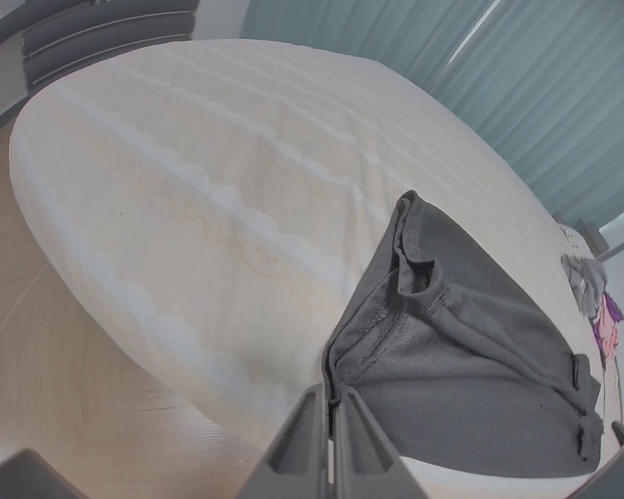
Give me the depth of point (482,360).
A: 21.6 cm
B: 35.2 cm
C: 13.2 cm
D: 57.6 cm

C

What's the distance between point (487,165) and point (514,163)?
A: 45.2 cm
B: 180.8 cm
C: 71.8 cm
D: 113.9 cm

D

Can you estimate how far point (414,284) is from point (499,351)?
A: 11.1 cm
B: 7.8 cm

A

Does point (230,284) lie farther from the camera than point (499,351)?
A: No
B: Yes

A

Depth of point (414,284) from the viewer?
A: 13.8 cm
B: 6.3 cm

A

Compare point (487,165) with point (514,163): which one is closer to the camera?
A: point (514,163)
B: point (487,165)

B

